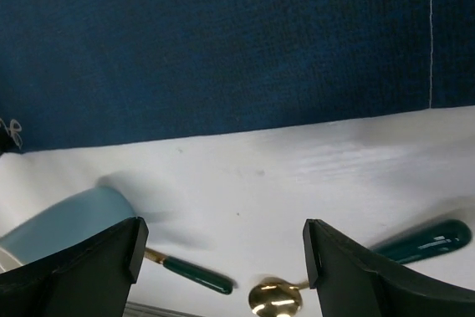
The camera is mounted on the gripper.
<question>What distance is the gold spoon @ (274,300) from the robot's fingertips in cm?</question>
<answer>Approx. 14.1 cm</answer>
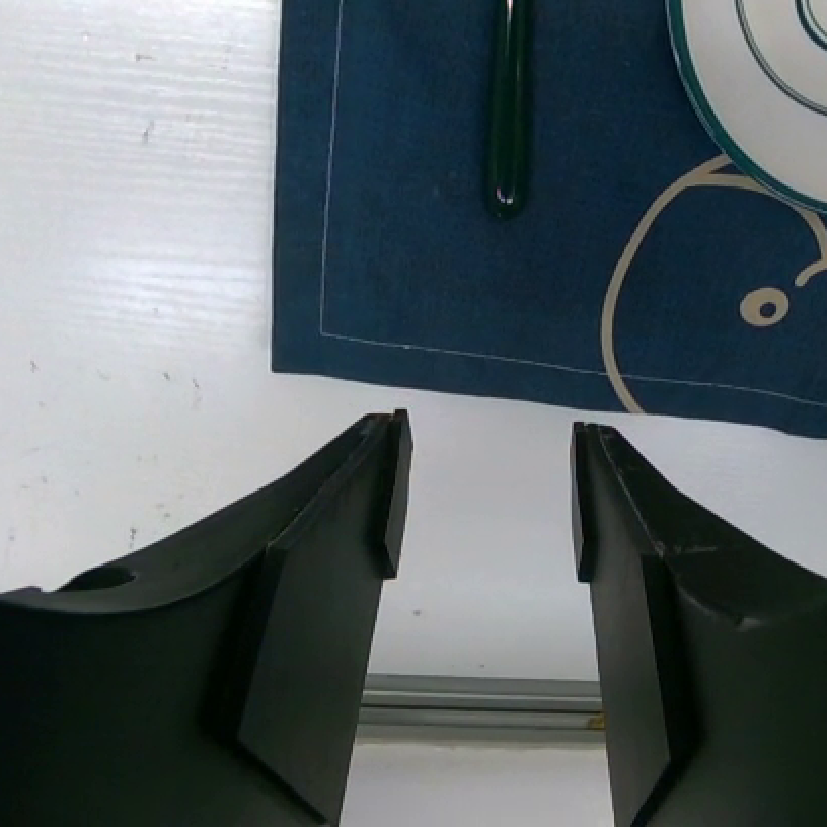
<question>What distance is the placemat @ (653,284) from the robot's fingertips in cm?</question>
<answer>Approx. 18.5 cm</answer>
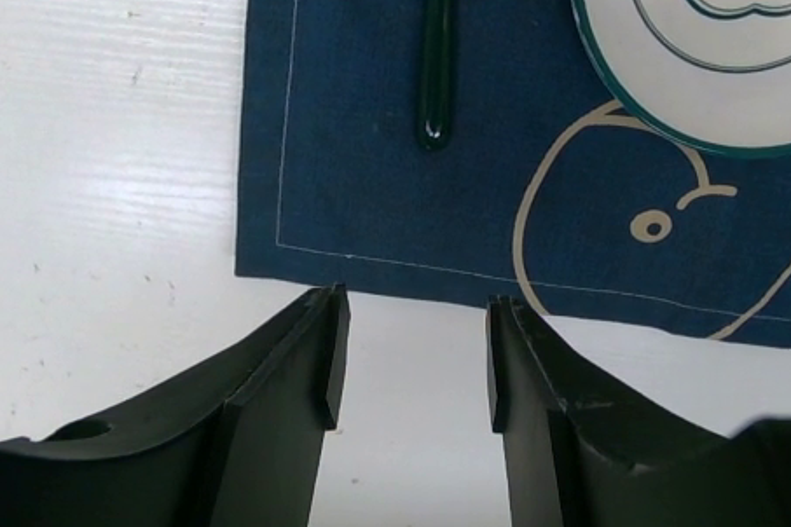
<question>What distance is the placemat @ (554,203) from the robot's fingertips in cm?</question>
<answer>Approx. 18.8 cm</answer>
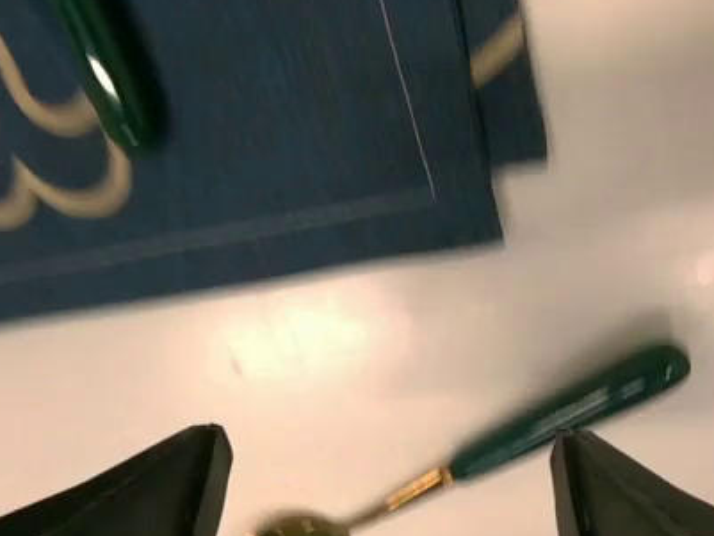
<question>What distance is the spoon handle @ (654,369) from the robot's fingertips in cm?</question>
<answer>Approx. 9.2 cm</answer>
